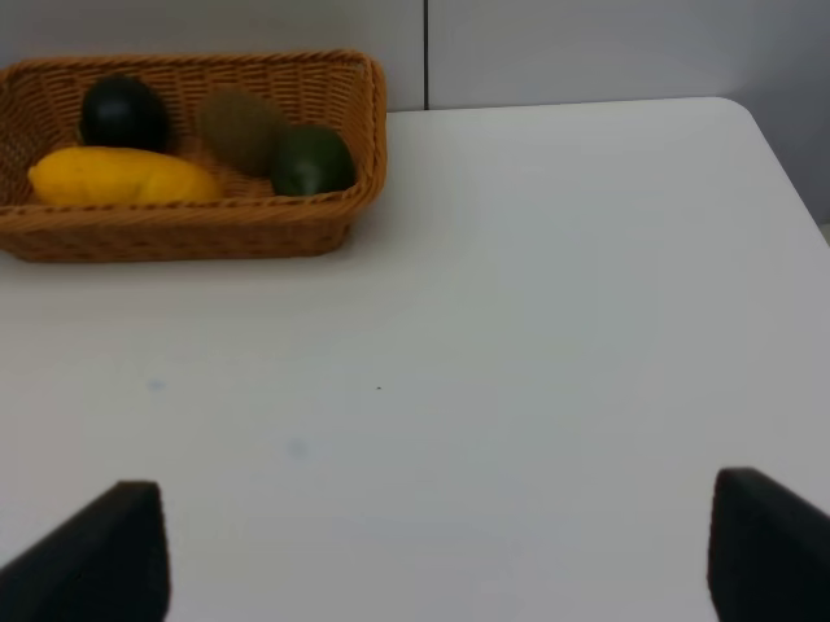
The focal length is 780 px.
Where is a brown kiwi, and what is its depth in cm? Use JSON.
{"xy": [240, 126], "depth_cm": 54.9}
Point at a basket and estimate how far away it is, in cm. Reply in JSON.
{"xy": [335, 90], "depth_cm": 60.2}
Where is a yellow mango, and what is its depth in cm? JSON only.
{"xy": [75, 175], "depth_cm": 48.7}
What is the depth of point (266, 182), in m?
0.574
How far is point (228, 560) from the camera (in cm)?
36.9
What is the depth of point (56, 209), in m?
0.459
